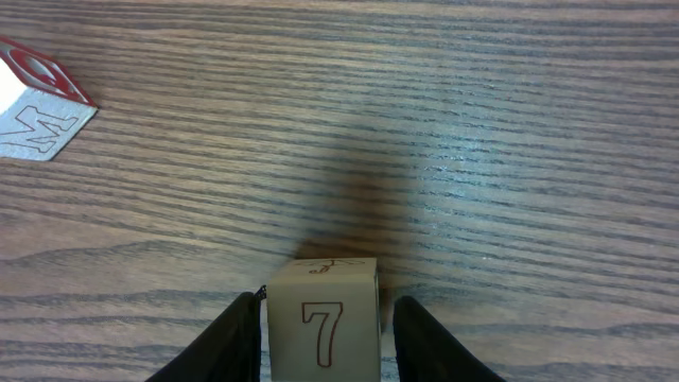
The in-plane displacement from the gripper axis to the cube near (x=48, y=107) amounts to 101 mm to the left and 48 mm up.
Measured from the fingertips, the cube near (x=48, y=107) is 121 mm away.
